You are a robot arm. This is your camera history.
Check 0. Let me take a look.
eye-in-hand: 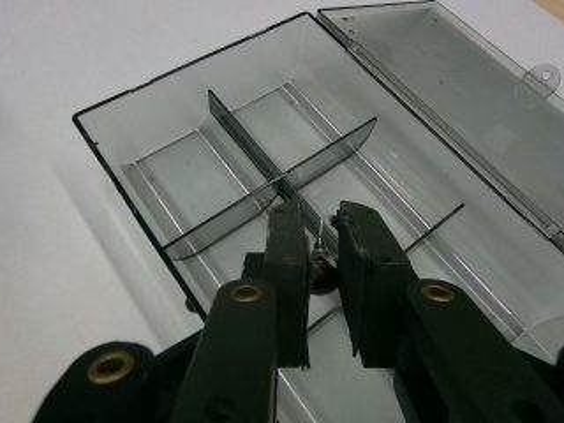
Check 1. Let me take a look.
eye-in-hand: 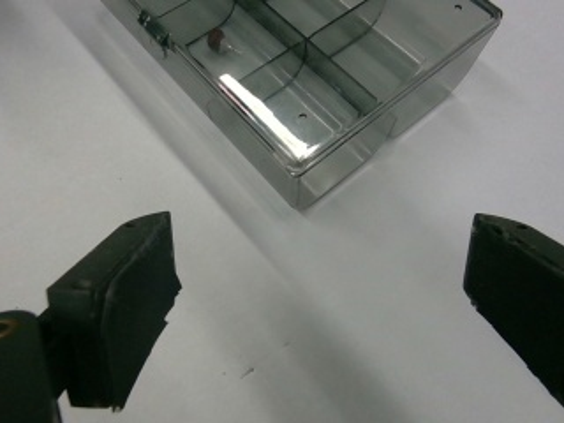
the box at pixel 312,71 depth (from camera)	20.7 cm.
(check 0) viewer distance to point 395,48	24.8 cm.
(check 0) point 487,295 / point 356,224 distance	12.3 cm.
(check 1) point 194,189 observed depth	18.7 cm.
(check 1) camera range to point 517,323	8.0 cm.
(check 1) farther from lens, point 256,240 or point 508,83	Point 508,83.
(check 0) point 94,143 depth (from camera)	14.8 cm.
